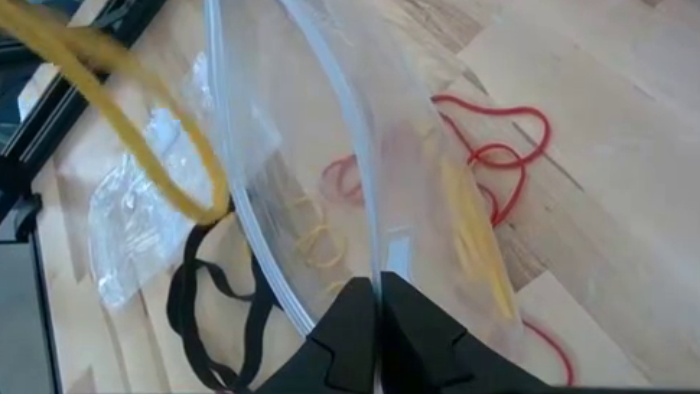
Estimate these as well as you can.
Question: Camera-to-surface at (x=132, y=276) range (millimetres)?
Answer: Around 406 mm

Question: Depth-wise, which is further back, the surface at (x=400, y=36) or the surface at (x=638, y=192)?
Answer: The surface at (x=400, y=36)

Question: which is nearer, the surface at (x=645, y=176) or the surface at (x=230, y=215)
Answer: The surface at (x=645, y=176)

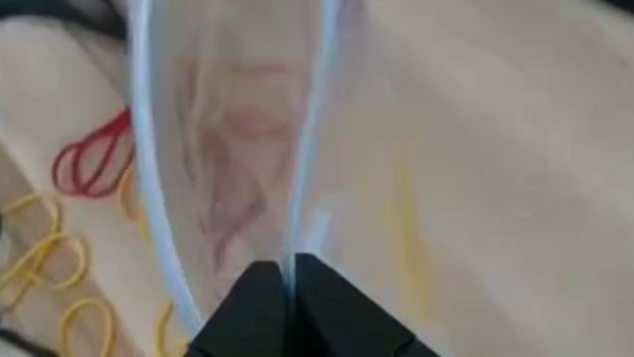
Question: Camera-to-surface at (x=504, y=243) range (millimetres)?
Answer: Around 249 mm

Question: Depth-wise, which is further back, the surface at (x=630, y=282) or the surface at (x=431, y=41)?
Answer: The surface at (x=431, y=41)

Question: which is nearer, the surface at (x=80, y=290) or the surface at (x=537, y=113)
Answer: The surface at (x=537, y=113)

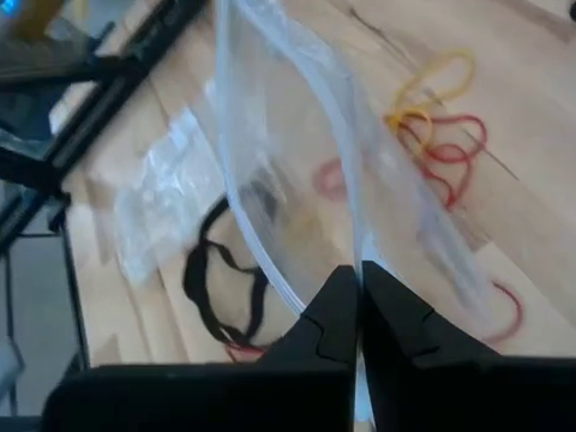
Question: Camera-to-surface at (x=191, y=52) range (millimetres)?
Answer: Around 507 mm

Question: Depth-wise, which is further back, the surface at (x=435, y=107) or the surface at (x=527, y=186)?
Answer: The surface at (x=435, y=107)

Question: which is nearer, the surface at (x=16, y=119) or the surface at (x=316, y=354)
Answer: The surface at (x=316, y=354)

